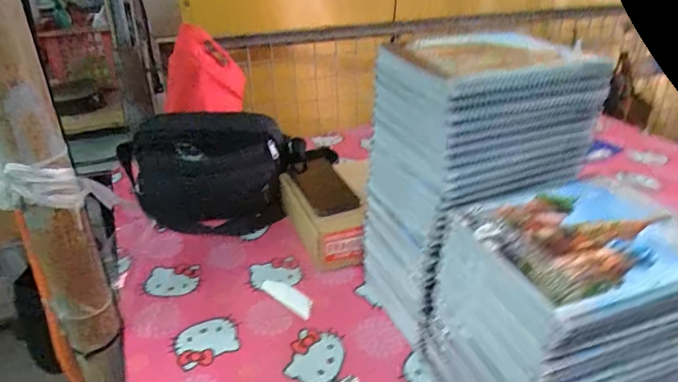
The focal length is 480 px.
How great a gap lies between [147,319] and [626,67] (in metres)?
1.623

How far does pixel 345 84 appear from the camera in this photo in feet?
4.314

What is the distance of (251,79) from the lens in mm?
1193

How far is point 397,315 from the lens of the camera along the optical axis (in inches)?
24.21

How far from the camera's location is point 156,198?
83.7 cm

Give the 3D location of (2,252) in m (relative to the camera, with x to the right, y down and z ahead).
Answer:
(-1.172, 0.213, 1.656)

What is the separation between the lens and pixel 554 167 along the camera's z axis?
0.526 m

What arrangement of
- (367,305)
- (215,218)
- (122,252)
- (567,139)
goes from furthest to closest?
(215,218) → (122,252) → (367,305) → (567,139)

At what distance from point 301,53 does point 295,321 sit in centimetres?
73.8

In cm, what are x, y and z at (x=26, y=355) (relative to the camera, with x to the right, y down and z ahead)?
(-118.1, 62.0, 179.5)

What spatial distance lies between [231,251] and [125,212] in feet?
0.689

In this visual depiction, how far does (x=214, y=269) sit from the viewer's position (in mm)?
746

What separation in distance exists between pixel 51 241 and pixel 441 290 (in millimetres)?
433

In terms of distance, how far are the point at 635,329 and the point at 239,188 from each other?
65.4 cm

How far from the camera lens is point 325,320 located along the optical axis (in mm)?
640

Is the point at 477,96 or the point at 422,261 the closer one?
the point at 477,96

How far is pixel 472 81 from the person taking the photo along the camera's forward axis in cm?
43.0

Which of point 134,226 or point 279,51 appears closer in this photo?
point 134,226

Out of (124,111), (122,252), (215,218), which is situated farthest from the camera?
(124,111)

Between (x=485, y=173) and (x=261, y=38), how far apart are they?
2.623 feet

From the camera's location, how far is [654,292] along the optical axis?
37.1 cm

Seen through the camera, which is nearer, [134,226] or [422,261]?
[422,261]

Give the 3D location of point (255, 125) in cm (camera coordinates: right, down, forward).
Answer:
(-15.0, -11.7, 84.7)
